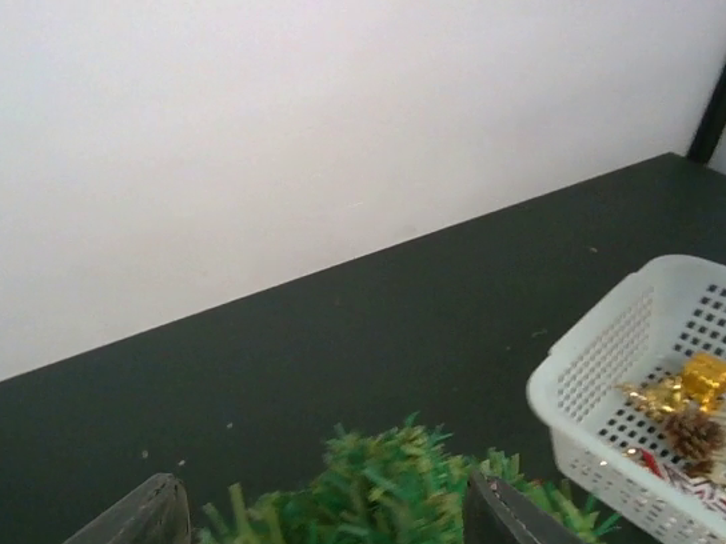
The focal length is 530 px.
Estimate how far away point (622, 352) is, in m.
0.489
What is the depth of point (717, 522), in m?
0.316
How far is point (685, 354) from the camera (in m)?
0.520
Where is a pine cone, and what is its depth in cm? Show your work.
Position in the image: (694, 435)
Opposite edges: (674, 451), (707, 418)
Apparent span = √((707 − 674)² + (451 − 418)²) = 47 px
Physical span ≈ 3.8 cm
Depth = focal length × physical span / apparent span = 530 × 3.8 / 47 = 42.9 cm
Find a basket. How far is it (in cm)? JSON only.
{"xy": [683, 306], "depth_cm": 50.6}
